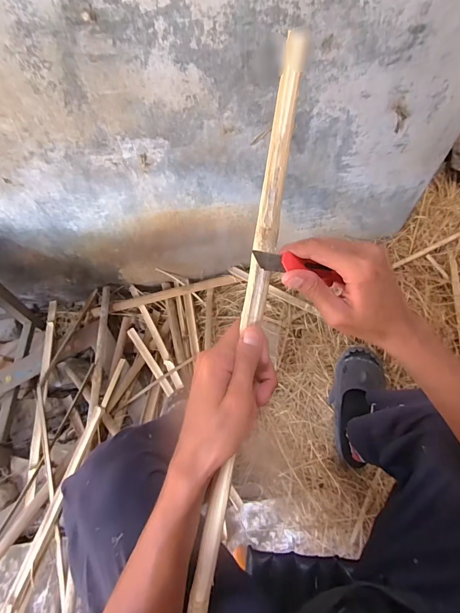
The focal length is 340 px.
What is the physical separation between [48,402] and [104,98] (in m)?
0.787

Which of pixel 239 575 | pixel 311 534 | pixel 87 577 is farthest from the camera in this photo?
pixel 311 534

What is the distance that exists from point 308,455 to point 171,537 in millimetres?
650

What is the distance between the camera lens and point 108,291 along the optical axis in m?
1.070

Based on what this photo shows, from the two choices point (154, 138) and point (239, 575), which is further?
point (154, 138)

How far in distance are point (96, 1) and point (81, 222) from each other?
1.541 ft

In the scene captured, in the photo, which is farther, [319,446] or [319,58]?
[319,446]

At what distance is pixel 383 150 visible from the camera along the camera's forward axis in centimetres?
73.6

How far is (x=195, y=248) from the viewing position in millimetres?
1011

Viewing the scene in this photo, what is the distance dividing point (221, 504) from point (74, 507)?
168 mm

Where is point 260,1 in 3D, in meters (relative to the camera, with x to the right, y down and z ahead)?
(0.046, -0.446, 0.460)

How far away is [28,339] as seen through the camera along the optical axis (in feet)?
3.396

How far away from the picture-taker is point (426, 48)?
1.789 feet

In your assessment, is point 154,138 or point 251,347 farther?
point 154,138

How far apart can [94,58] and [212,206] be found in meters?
0.396

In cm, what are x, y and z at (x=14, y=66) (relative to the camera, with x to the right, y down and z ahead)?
(-32.5, -36.8, 50.4)

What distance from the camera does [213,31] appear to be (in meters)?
0.488

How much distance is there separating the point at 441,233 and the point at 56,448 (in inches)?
51.32

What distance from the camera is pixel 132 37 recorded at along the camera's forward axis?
1.588ft

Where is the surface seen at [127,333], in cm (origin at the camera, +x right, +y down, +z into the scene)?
(-30.6, 7.4, 104.1)

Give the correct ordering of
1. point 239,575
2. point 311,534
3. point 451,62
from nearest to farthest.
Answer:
point 239,575, point 451,62, point 311,534

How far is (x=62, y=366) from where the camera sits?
1042 millimetres

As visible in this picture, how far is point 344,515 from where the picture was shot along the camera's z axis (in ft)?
2.639
